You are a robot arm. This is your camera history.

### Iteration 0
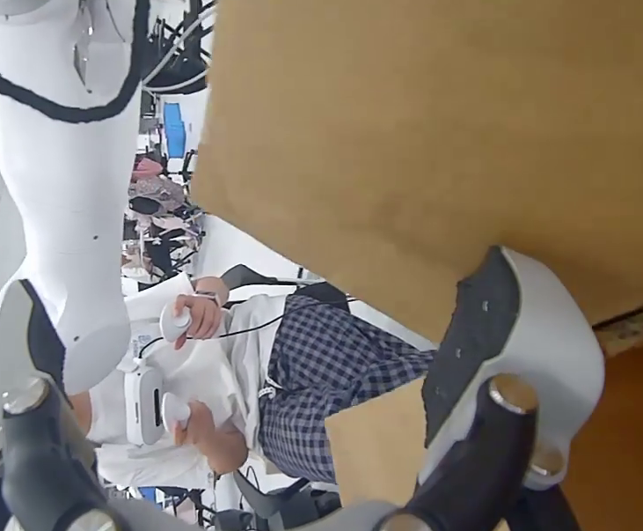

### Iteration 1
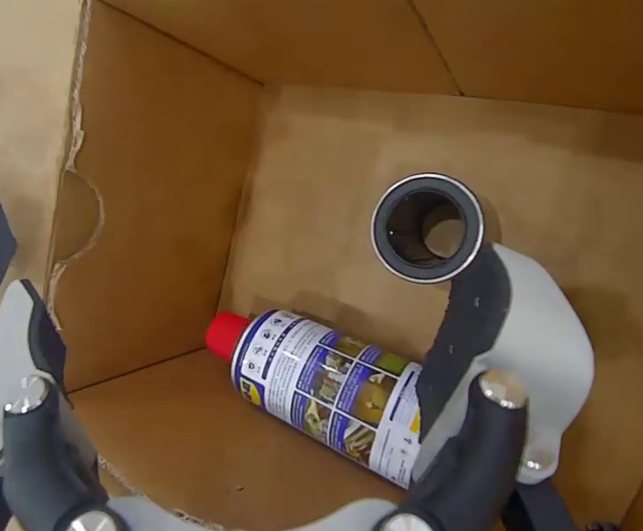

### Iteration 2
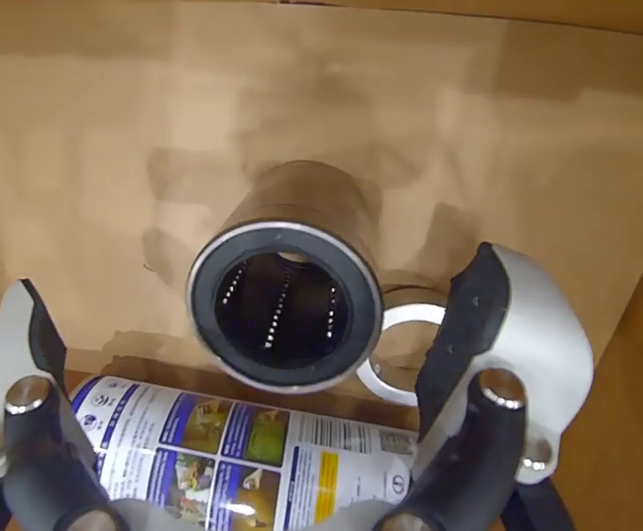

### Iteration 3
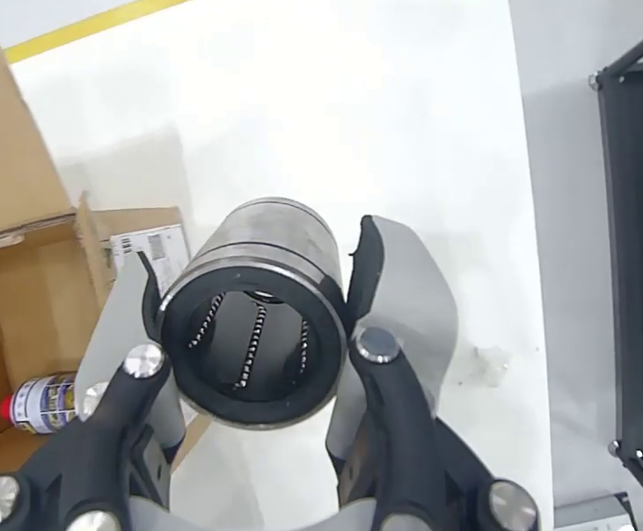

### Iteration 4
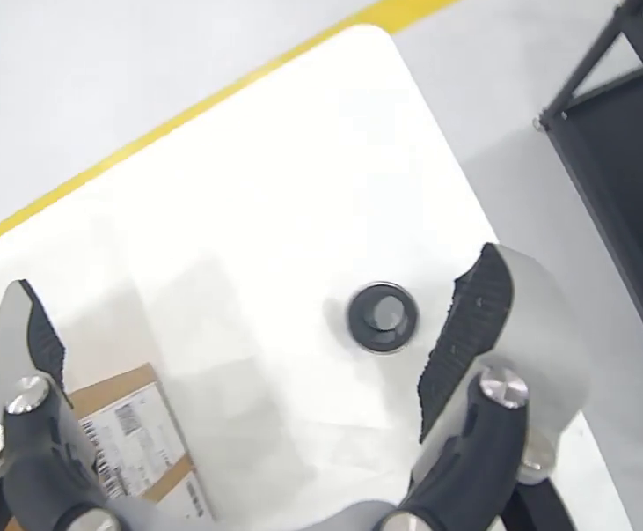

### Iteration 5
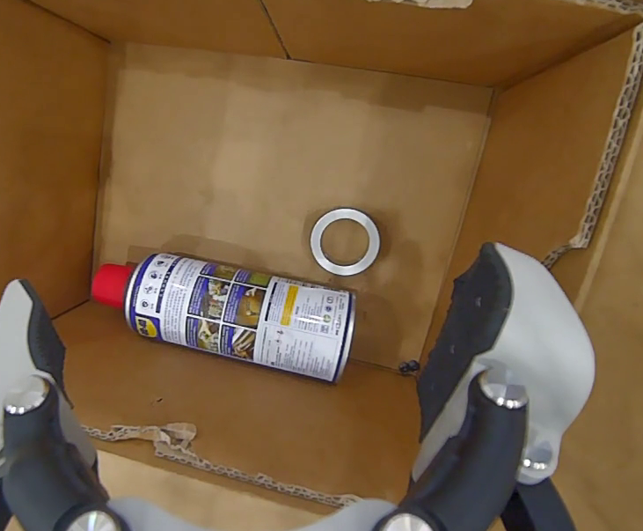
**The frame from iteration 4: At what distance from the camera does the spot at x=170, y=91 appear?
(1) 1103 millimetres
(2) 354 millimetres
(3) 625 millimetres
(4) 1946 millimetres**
1

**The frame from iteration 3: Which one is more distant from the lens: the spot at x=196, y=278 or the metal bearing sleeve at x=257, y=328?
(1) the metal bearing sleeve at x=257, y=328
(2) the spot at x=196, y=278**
1

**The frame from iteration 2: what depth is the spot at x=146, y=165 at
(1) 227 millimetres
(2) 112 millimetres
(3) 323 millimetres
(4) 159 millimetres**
4

